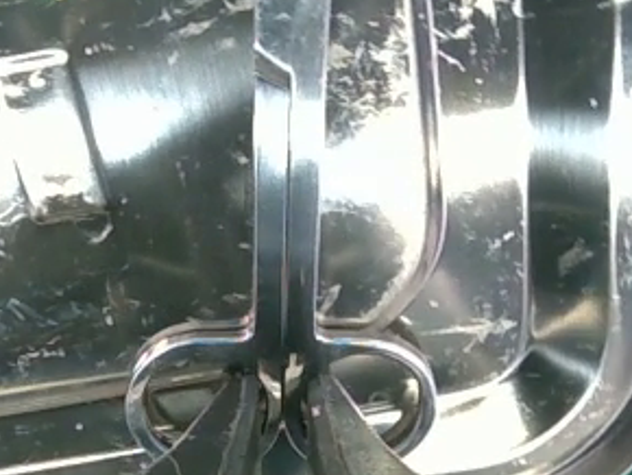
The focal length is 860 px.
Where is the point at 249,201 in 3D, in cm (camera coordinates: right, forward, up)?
(-1.1, 13.6, 0.6)

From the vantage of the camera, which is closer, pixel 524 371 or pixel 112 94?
pixel 112 94

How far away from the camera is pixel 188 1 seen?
0.123 metres

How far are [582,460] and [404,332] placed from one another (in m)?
0.041

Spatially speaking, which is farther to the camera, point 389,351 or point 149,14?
point 389,351

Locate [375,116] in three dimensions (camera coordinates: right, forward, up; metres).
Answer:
(0.009, 0.130, 0.018)

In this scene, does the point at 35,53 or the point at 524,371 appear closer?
the point at 35,53

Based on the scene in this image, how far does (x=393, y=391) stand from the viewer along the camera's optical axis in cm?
14.9

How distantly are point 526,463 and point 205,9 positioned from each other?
95 mm

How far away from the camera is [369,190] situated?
135 mm

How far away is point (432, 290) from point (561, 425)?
0.115 ft

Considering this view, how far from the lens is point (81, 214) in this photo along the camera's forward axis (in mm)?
134

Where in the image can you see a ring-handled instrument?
[295,86]

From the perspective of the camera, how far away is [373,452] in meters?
0.105

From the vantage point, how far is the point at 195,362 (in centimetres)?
14.5

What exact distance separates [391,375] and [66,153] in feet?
0.213

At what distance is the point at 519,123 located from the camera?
5.18 inches

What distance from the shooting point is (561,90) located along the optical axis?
129 millimetres
